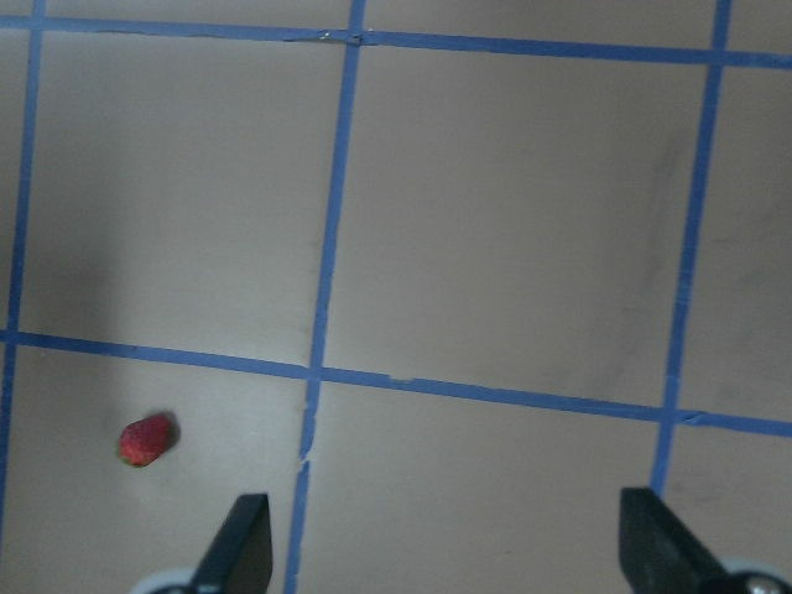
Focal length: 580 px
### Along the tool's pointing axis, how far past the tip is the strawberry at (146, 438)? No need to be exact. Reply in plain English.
About 23 centimetres, forward only.

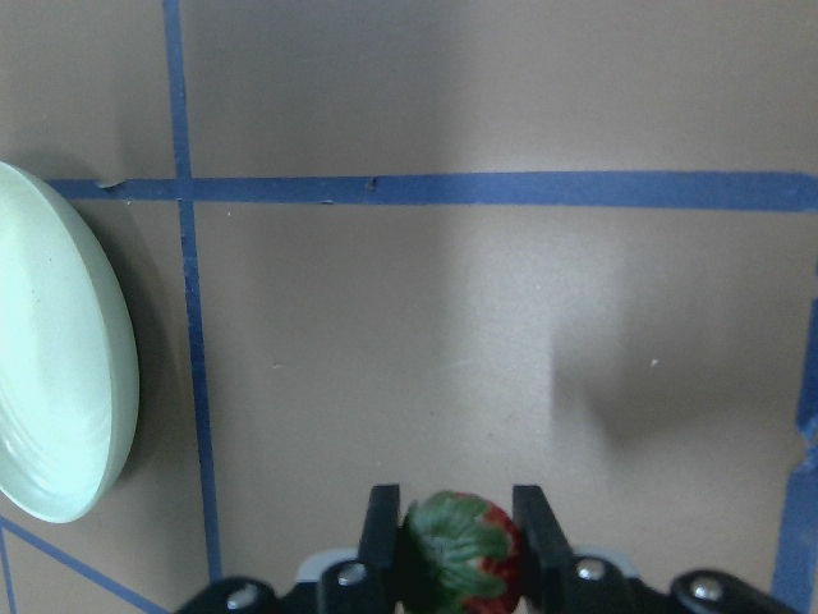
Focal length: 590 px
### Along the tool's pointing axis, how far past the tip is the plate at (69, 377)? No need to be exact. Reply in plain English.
About 16 centimetres, forward only.

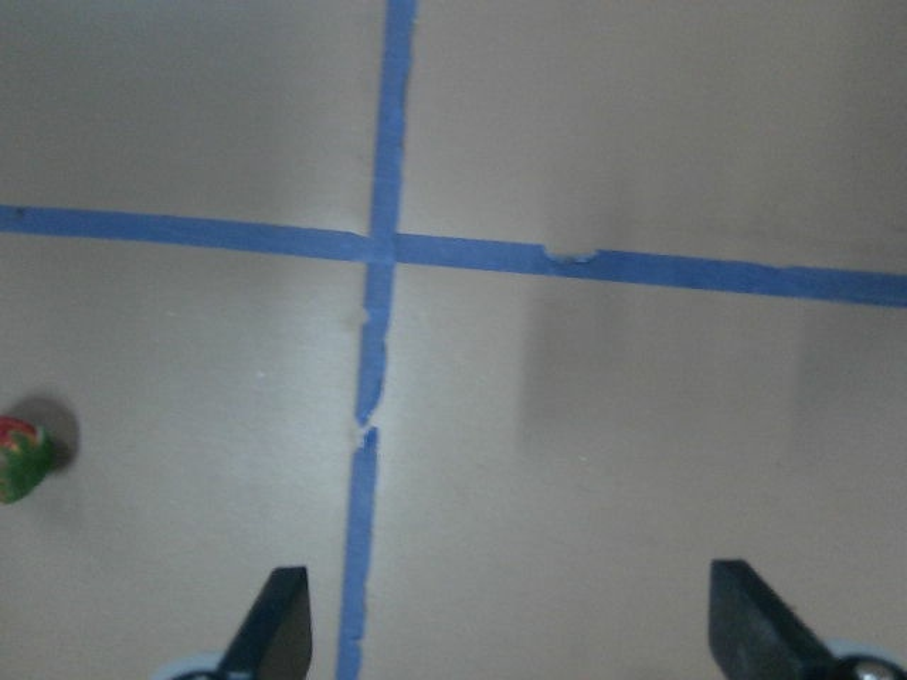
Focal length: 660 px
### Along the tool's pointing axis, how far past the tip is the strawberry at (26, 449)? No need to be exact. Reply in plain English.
About 9 centimetres, forward only.

